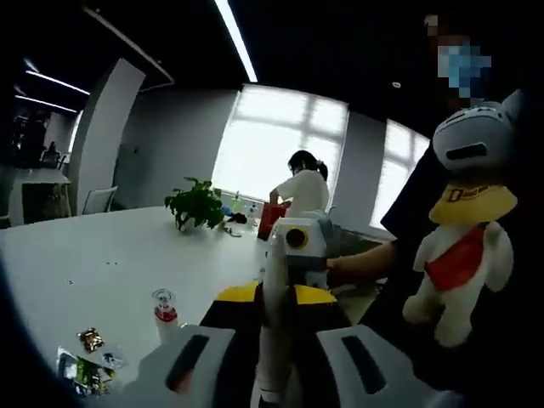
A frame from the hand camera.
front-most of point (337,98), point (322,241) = point (322,241)
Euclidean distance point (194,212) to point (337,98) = 2.7 m
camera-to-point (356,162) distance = 2.4 m
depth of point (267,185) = 2.6 m
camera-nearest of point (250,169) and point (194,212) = point (194,212)
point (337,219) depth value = 2.5 m
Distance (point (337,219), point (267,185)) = 1.1 m
